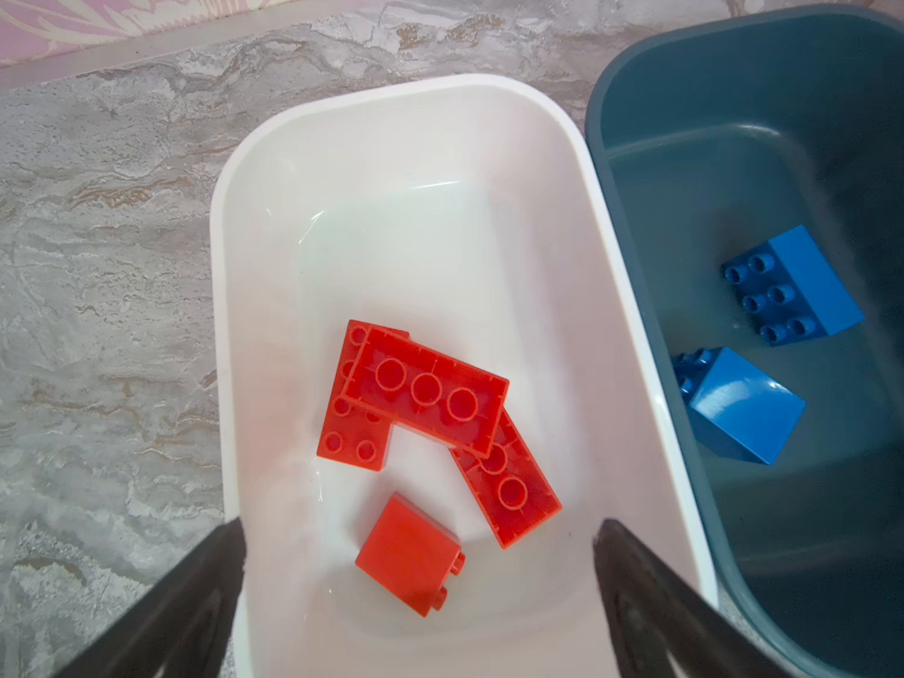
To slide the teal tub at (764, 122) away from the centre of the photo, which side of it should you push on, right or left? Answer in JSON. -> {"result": "left"}
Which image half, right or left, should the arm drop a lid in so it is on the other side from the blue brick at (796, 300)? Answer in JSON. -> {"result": "left"}
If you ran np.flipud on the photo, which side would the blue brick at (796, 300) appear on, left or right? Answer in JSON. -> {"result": "right"}
